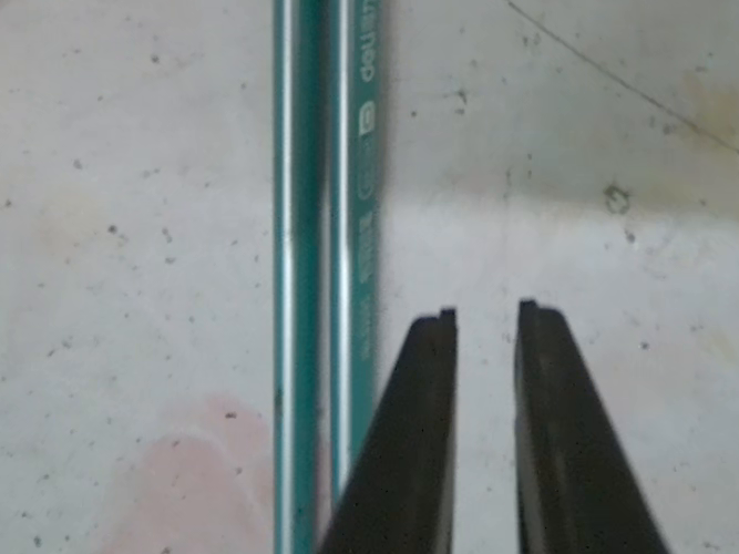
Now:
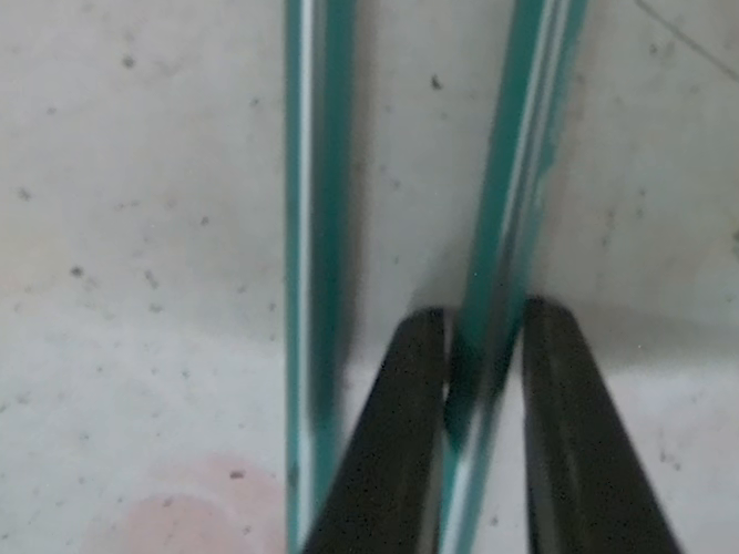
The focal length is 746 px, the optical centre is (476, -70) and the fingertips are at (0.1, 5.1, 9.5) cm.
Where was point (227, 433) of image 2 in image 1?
[223, 375]
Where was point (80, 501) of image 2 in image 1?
[107, 441]
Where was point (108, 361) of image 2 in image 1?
[132, 308]
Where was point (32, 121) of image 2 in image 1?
[86, 106]
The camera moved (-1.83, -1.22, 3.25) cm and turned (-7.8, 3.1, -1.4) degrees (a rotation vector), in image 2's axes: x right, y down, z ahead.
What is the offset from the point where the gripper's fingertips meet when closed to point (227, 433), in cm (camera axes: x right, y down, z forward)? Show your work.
Same point in image 1: (223, 375)
Lens distortion: small
Without the rotation = (223, 375) rotated by (7.8, -3.1, 1.4) degrees = (187, 248)
Parallax in y = 248 − 433 = -185 px
Pixels from centre = 248 − (-70) = 318 px
Depth = (focal length × move down − pixels from centre × move ahead) / parallax = (746 × (-1.22) − 318 × 3.25) / (-185) = (-910.12 − 1033.5) / (-185) = -1943.62 / (-185) = 10.5 cm
Right of the camera ≈ -3.5 cm
Down from the camera ≈ 6.6 cm
From the fingertips = (right, down, depth) − fingertips = (-3.5, 6.6, 10.5) − (0.1, 5.1, 9.5) = (-3.6, 1.5, 1.0) cm
Between the fingers? no
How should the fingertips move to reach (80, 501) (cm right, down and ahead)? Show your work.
Same point in image 1: (107, 441)
Lens distortion: small
Without the rotation = (107, 441) rotated by (7.8, -3.1, 1.4) degrees = (76, 306)
Parallax in y = 306 − 501 = -195 px
Pixels from centre = 306 − (-70) = 376 px
Depth = (focal length × move down − pixels from centre × move ahead) / parallax = (746 × (-1.22) − 376 × 3.25) / (-195) = (-910.12 − 1222) / (-195) = -2132.12 / (-195) = 10.9 cm
Right of the camera ≈ -5.8 cm
Down from the camera ≈ 7.8 cm
From the fingertips = (right, down, depth) − fingertips = (-5.8, 7.8, 10.9) − (0.1, 5.1, 9.5) = (-5.9, 2.7, 1.4) cm
Between the fingers? no
